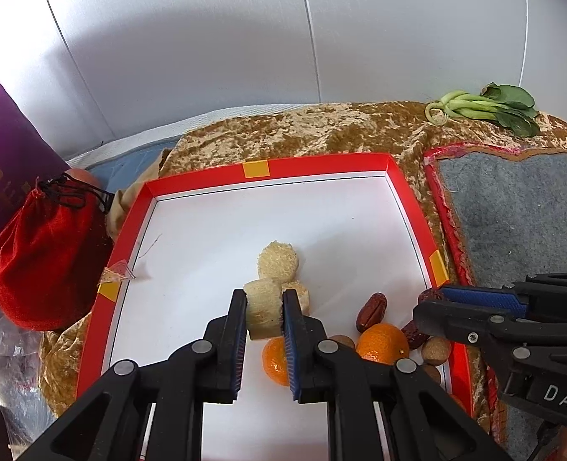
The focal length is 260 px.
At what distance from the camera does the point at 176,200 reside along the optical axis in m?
0.260

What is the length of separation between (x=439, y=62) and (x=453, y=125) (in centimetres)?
10.4

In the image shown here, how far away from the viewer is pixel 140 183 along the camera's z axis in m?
0.260

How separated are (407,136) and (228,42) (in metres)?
0.271

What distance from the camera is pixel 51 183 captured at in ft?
0.589

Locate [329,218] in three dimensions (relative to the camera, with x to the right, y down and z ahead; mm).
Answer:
(40, -10, 222)

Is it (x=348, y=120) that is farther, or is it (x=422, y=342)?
(x=348, y=120)

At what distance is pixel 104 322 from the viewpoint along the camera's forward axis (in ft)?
0.533

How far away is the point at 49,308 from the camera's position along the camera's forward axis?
152 mm

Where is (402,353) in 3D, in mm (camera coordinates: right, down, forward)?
(69, 70, 124)

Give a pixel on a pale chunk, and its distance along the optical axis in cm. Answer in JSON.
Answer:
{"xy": [262, 309], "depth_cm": 10.7}

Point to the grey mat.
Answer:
(527, 214)

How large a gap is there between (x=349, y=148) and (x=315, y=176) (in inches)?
2.47

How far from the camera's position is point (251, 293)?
0.112 metres

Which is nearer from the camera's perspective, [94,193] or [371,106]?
[94,193]

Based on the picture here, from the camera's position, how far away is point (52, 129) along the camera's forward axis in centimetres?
35.8

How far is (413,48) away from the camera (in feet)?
0.878

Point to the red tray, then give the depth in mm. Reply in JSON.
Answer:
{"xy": [318, 164], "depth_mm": 245}

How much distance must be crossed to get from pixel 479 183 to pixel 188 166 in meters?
0.337
